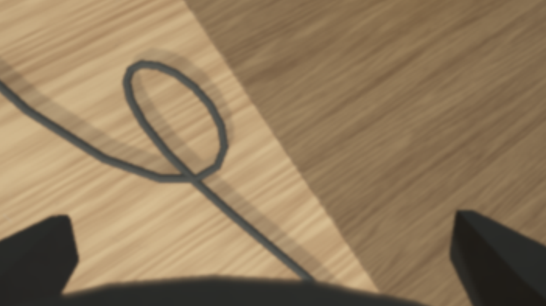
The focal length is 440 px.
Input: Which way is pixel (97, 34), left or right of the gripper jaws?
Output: Left
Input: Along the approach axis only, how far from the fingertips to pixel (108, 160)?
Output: 0.084 meters
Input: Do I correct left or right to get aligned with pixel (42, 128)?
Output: Left
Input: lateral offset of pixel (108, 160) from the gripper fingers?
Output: Left by 0.071 meters
